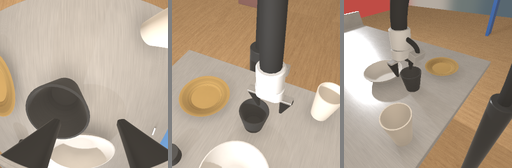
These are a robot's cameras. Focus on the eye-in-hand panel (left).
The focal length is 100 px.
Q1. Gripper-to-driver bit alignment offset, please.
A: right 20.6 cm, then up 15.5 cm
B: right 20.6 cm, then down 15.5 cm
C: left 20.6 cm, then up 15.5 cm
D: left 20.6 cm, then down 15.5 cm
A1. B

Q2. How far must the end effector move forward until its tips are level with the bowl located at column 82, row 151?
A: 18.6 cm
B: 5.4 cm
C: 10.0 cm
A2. C

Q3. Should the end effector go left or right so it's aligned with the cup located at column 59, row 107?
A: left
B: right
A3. A

